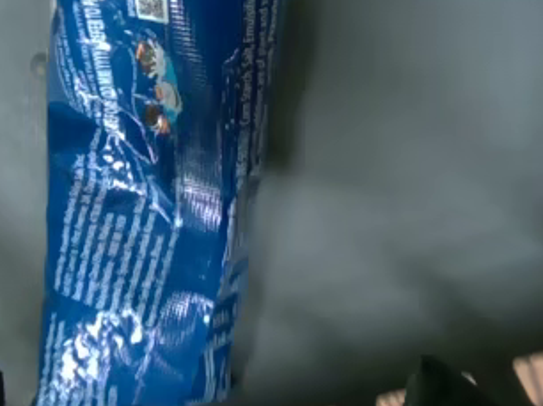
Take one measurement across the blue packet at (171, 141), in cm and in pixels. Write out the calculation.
Real size ≈ 4.6 cm
Opposite edges: (49, 140), (266, 142)
Size in the image = √((266 − 49)² + (142 − 140)²) = 217 px
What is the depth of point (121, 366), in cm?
14.0
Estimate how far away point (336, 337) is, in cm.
16.8
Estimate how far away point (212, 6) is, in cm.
9.8
